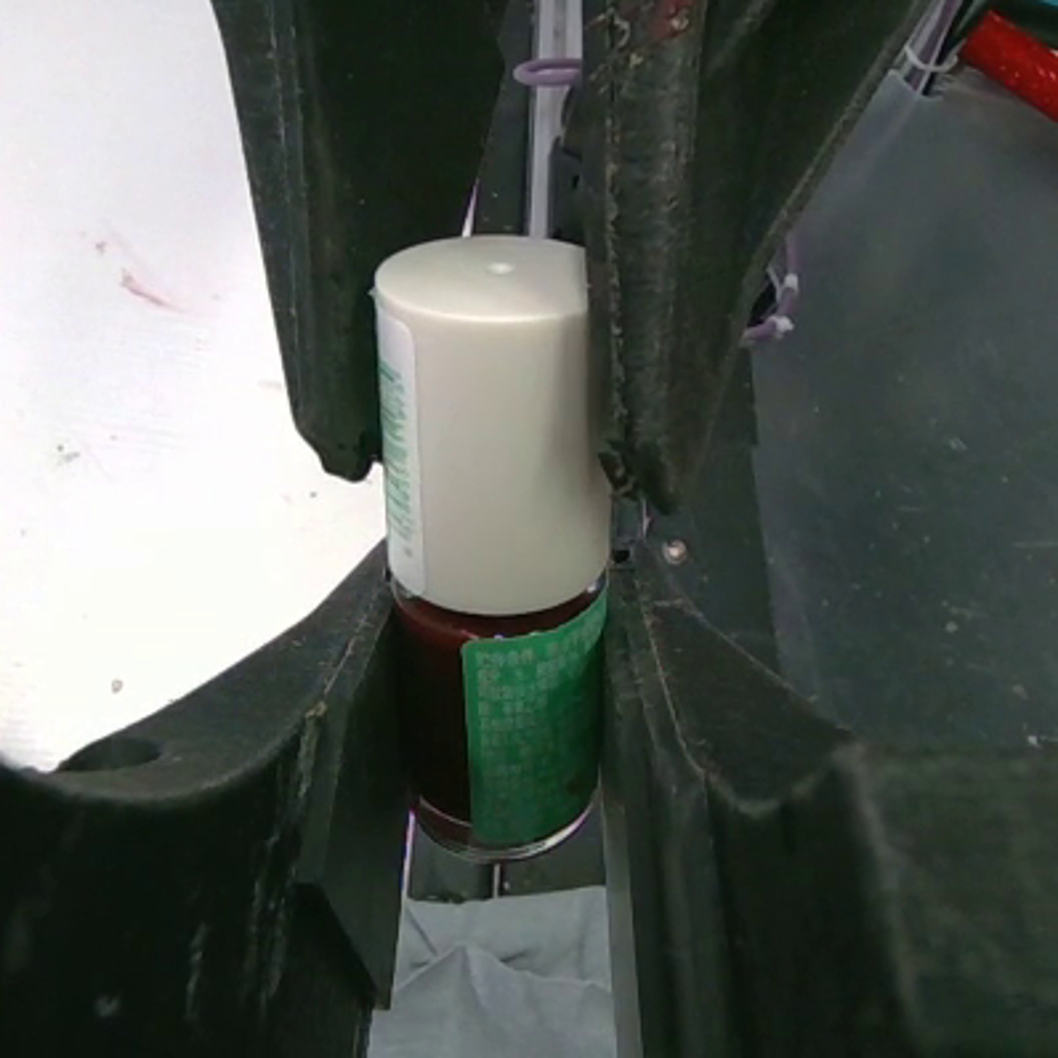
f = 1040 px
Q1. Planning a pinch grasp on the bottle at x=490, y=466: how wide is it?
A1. 2.3 cm.

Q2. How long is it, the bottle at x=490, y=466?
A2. 6.9 cm.

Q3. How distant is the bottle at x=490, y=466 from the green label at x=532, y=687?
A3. 2.5 cm.

